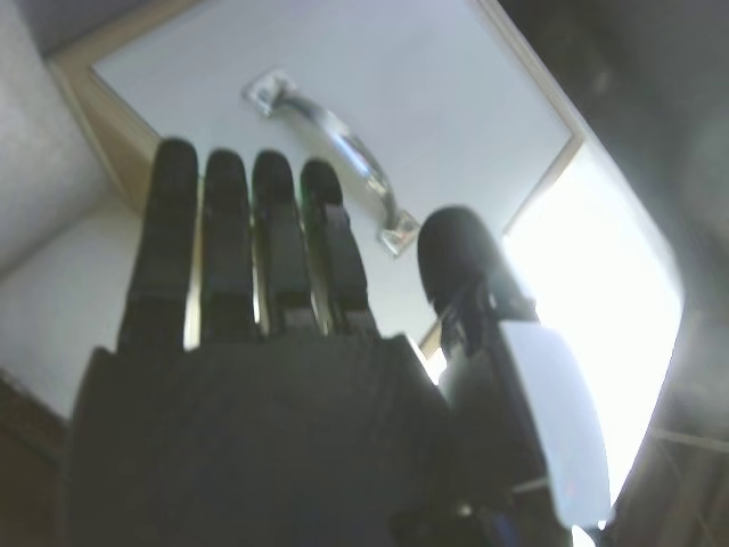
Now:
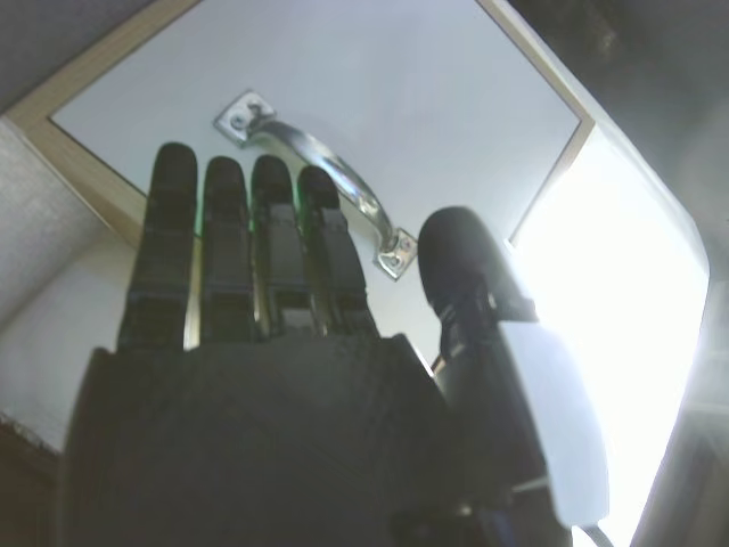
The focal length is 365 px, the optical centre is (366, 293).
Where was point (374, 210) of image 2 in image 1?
[383, 189]
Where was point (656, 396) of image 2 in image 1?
[626, 409]
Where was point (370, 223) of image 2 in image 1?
[378, 201]
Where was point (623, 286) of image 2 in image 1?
[603, 301]
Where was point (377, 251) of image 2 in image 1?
[381, 228]
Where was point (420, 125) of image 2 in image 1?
[429, 120]
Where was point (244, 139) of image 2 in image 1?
[269, 111]
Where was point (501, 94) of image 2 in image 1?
[505, 101]
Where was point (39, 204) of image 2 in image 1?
[60, 154]
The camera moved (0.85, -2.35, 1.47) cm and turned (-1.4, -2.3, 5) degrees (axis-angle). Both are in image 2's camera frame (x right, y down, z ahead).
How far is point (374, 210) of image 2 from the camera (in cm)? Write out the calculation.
Match in image 1: (383, 189)
Lens distortion: small
Without the rotation = (383, 189) rotated by (1.4, 2.3, -5) degrees = (388, 177)
Parallax in y = 177 − 210 = -33 px
Pixels from centre = 177 − 293 = -116 px
Depth = (focal length × move down − pixels from centre × move ahead) / parallax = (365 × (-2.35) − (-116) × 1.47) / (-33) = (-857.75 − (-170.52)) / (-33) = -687.23 / (-33) = 20.8 cm
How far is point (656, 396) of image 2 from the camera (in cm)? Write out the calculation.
Match in image 1: (626, 409)
Lens distortion: too large to triangulate
Estimated depth ≈ 53.6 cm
